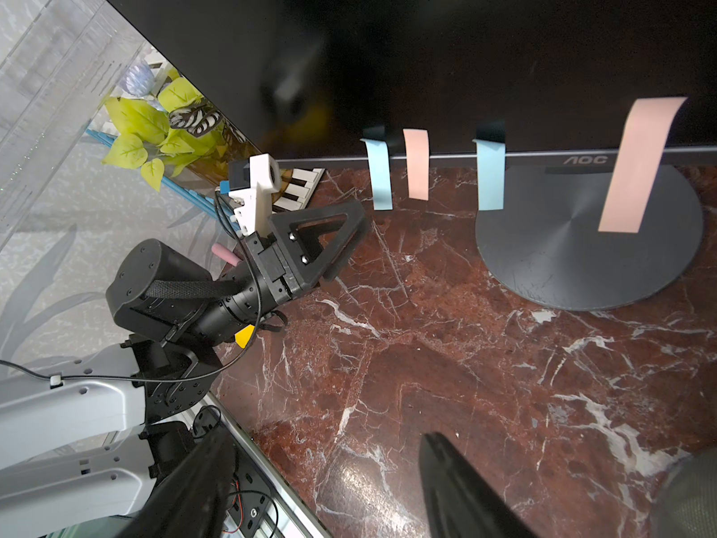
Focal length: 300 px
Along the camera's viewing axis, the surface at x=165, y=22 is 21.5 centimeters out.
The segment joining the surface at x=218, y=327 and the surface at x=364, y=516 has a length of 27.8 centimeters.
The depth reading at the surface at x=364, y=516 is 36.5 centimeters.
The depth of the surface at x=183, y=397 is 27.3 centimeters.
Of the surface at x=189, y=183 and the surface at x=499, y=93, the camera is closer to the surface at x=499, y=93.
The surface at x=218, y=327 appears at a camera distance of 28.5 centimeters.
